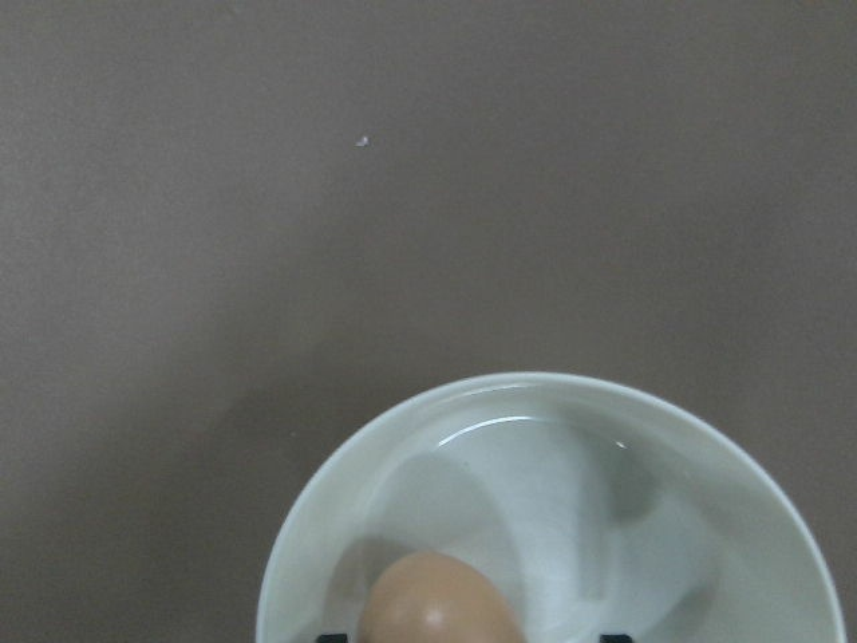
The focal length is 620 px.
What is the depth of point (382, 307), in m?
0.175
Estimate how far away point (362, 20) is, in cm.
17.2
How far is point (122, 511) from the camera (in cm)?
18.4
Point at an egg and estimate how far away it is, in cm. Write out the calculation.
Position in the image: (443, 604)
Opposite edges: (367, 597), (505, 597)
Size in the image = 505 - 367 = 138 px
Actual size ≈ 3.5 cm
Depth = focal length * actual size / size in the image = 620 * 3.5 / 138 = 15.7 cm
